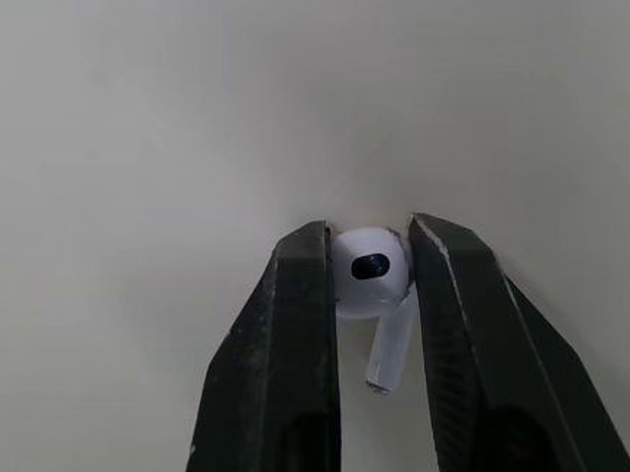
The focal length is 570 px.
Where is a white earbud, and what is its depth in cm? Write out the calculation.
Location: (370, 256)
Edges: (369, 227), (383, 393)
Size in the image = sqrt((383 - 369)**2 + (393 - 227)**2) = 167 px
Physical size ~ 3.0 cm
Distance from the camera = focal length * physical size / size in the image = 570 * 3.0 / 167 = 10.2 cm
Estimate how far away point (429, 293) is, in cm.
8.6
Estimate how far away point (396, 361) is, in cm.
10.0
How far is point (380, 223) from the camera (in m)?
0.103
